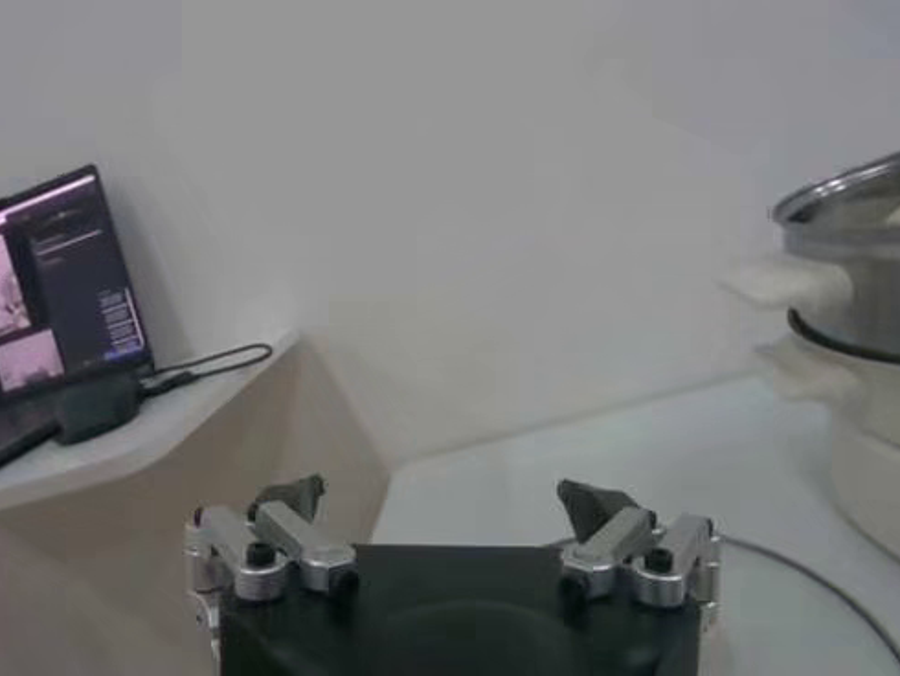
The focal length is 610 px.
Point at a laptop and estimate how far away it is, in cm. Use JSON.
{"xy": [6, 281], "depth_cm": 73.0}
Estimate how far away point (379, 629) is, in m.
0.134
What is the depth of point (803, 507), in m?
0.445
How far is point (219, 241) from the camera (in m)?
0.720
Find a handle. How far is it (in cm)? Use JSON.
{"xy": [781, 281], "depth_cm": 34.6}
